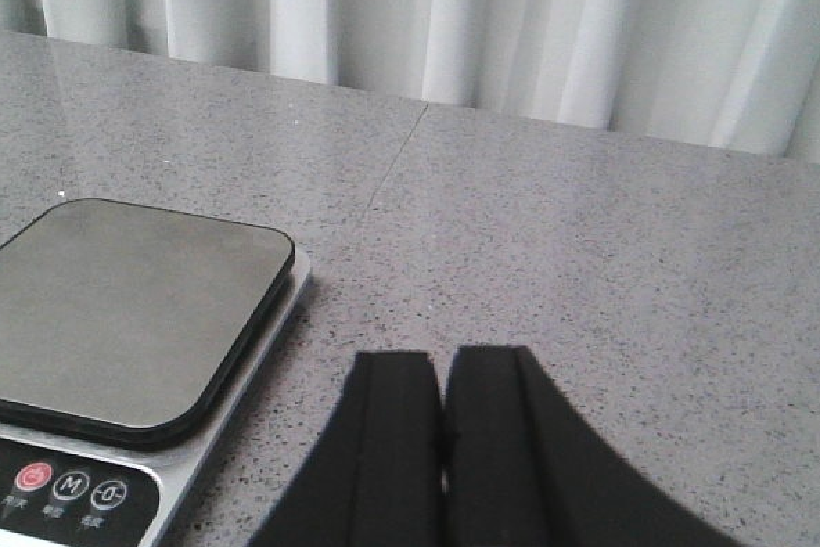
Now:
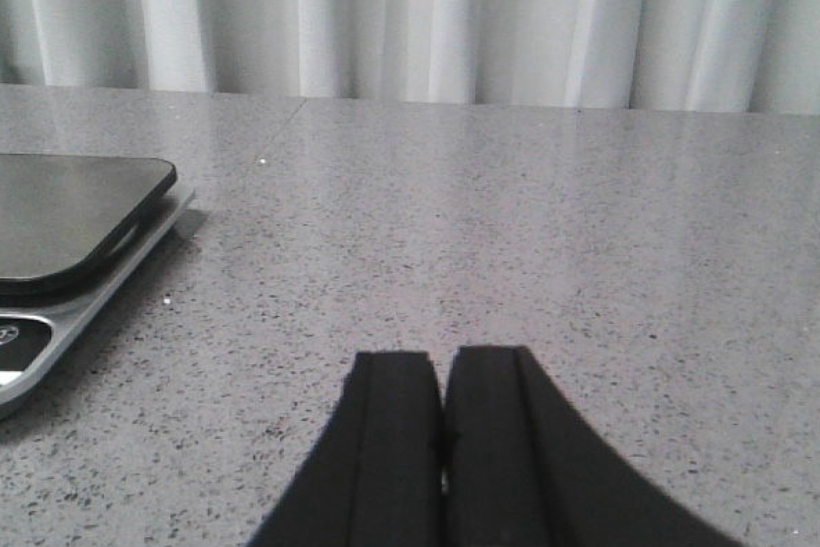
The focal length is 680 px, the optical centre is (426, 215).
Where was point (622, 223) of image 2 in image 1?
[776, 361]
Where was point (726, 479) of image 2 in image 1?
out of view
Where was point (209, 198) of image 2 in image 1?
[323, 258]
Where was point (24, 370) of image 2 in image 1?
out of view
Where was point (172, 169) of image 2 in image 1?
[291, 249]
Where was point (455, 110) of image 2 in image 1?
[587, 139]
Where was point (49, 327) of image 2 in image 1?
[157, 488]
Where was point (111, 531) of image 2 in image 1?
out of view
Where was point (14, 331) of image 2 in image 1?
[123, 490]
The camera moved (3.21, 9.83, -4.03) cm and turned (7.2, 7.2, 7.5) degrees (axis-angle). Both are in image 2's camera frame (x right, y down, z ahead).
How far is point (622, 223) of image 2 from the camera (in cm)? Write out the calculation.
In image 1: (776, 361)
Lens distortion: small
Corrected for the turn = (776, 361) rotated by (-7.2, -7.2, -7.5) degrees = (704, 401)
Shift in y = 401 - 223 = 178 px
Pixels from centre = 401 - 215 = 186 px
Depth = (focal length × move down - pixels from centre × move ahead) / shift = (680 × 9.83 - 186 × (-4.03)) / 178 = (6684.4 - (-749.58)) / 178 = 7433.98 / 178 = 41.8 cm
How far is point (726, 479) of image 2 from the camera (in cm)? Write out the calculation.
In image 1: out of view, so can't triangulate
Depth by eye ≈ 23.0 cm
